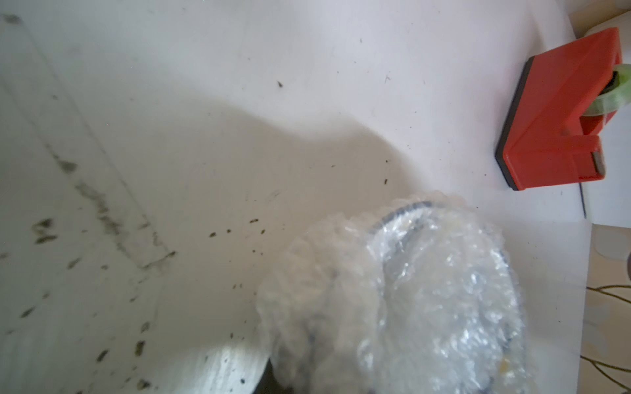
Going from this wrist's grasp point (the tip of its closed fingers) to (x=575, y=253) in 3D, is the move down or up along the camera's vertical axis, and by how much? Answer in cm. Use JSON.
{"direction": "down", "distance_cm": 4.8}

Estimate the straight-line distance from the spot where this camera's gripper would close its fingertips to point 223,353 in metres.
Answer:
0.043

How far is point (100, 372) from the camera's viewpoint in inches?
3.03

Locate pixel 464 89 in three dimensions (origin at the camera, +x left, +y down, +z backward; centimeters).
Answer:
(-13.2, -8.7, -19.3)

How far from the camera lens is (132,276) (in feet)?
0.265

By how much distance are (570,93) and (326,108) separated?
0.254 metres

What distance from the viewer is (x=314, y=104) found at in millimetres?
116

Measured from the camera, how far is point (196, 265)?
0.091 metres

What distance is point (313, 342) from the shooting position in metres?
0.070

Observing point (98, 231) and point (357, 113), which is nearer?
point (98, 231)

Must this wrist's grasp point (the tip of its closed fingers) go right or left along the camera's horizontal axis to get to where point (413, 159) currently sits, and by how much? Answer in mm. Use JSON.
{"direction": "right", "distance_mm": 71}

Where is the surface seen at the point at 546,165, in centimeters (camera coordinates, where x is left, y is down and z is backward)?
(-21.9, -2.7, -20.6)

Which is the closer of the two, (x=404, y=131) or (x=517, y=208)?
(x=404, y=131)

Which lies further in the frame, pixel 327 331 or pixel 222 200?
pixel 222 200

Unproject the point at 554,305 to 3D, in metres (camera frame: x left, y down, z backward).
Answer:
(-0.377, 0.161, -0.344)

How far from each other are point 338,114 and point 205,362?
0.128 m

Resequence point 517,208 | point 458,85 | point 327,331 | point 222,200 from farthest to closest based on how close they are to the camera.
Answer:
point 517,208 > point 458,85 > point 222,200 > point 327,331

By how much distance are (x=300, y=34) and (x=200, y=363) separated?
15.0 centimetres

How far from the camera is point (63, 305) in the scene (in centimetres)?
7.2

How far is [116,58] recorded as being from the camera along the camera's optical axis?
0.253ft

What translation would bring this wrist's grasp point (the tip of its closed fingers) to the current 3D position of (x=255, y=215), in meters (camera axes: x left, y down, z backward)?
(0.027, -0.042, -0.007)

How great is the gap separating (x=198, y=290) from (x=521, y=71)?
0.378m

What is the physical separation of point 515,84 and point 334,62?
10.19 inches

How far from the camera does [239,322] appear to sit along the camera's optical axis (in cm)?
10.1

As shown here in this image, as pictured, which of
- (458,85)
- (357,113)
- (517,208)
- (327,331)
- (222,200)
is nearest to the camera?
(327,331)

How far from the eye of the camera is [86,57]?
73mm

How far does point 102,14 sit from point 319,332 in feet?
0.408
